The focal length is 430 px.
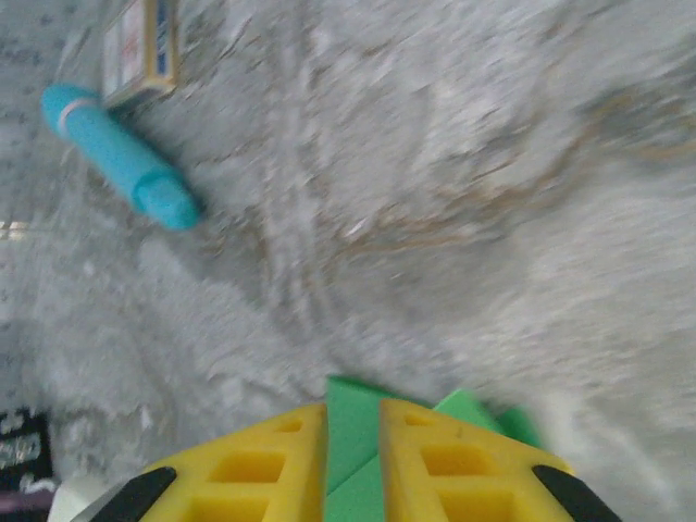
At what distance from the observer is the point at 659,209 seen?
96mm

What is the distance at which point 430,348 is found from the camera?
140mm

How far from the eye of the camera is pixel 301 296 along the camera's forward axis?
186 mm

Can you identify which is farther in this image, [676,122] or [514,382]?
[514,382]

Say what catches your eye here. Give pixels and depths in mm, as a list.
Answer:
- box (139, 49): 265 mm
- stick (120, 158): 259 mm

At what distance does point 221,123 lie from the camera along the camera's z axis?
23.1cm

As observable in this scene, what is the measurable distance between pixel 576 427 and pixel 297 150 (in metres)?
0.14

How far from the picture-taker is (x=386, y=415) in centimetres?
8.2

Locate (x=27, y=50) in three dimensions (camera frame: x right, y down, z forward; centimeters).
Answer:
(-36.4, -23.8, 47.6)

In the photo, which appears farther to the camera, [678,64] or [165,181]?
[165,181]

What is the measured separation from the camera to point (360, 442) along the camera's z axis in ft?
0.51

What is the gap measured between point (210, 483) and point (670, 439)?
0.10m

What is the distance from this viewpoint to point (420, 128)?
0.463ft

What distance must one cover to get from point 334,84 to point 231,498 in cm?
15.2

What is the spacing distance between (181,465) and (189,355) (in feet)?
0.70

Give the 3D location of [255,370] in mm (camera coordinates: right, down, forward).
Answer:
(-47, 55, 213)

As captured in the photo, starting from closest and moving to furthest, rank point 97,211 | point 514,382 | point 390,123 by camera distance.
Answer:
point 514,382 → point 390,123 → point 97,211

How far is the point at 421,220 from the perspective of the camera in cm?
14.2
